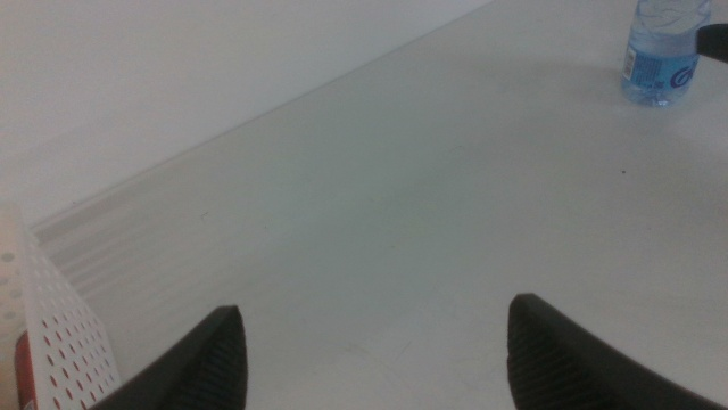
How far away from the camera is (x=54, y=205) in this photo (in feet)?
1.889

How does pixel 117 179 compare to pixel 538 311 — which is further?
pixel 117 179

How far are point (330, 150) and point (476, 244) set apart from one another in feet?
0.695

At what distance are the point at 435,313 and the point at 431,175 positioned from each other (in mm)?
161

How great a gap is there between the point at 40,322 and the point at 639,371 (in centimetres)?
33.4

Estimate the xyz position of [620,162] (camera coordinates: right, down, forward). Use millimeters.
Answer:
(233, -42, 481)

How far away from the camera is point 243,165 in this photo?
590 millimetres

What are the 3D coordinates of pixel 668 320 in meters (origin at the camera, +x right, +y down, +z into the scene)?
(0.213, 0.080, 0.369)

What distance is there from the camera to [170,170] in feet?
2.010

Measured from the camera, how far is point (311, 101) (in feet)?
2.150

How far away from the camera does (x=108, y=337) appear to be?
0.456m

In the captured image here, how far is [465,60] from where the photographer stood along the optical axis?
65.1 cm

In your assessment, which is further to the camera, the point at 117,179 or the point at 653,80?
the point at 117,179

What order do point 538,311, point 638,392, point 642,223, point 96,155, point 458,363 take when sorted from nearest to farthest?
point 638,392
point 538,311
point 458,363
point 642,223
point 96,155

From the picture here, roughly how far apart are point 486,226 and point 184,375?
1.310ft

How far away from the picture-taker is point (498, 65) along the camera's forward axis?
2.064ft

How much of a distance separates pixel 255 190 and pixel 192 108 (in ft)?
0.426

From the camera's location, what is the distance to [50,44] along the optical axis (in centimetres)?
48.2

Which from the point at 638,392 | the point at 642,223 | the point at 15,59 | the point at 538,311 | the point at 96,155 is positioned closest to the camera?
the point at 638,392

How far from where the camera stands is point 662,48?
0.474 meters

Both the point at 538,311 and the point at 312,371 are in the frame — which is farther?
the point at 312,371

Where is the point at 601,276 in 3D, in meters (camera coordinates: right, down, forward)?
(0.181, 0.054, 0.404)

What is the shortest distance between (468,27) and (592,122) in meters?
0.258
